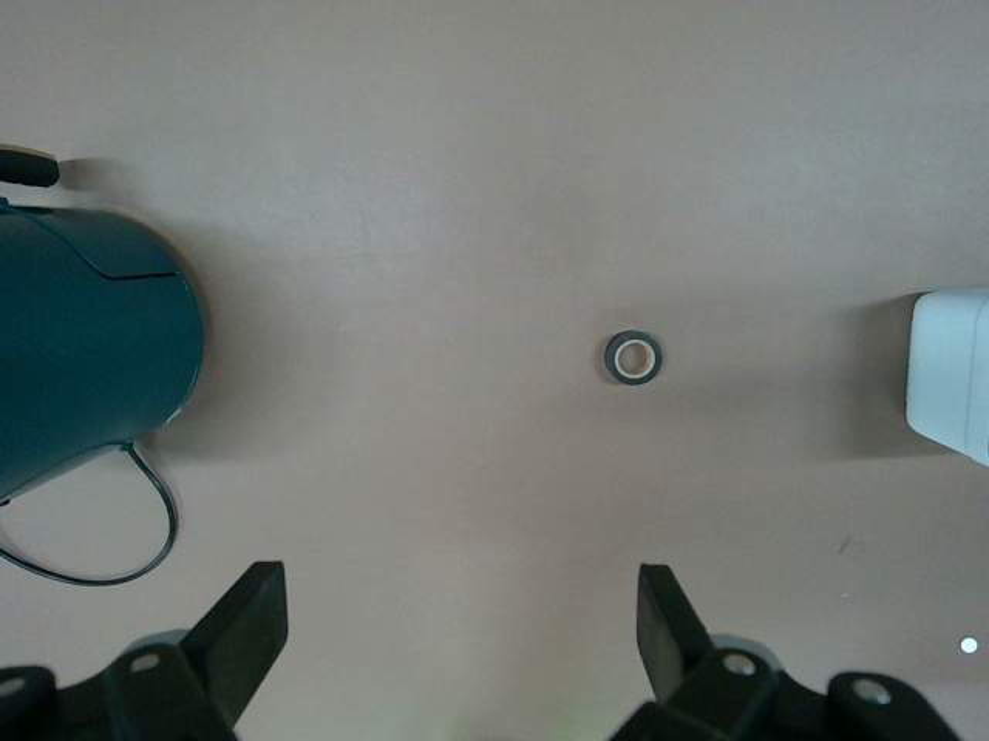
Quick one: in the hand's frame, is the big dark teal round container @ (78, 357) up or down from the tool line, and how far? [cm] up by 5.3
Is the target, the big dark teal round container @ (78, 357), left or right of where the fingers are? left
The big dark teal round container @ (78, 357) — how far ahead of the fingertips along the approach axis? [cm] 26.7
